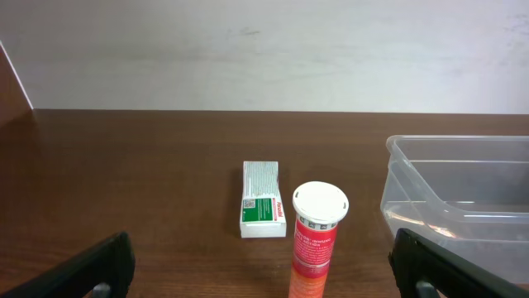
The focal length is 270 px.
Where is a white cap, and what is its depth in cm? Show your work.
Location: (320, 201)
Opposite edges: (293, 202), (348, 202)
Apparent span = 348 − 293 = 55 px
Physical span ≈ 3.4 cm
Distance = focal length × physical span / apparent span = 270 × 3.4 / 55 = 16.7 cm
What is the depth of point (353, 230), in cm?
32.0
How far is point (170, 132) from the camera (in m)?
0.531
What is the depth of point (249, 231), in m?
0.300
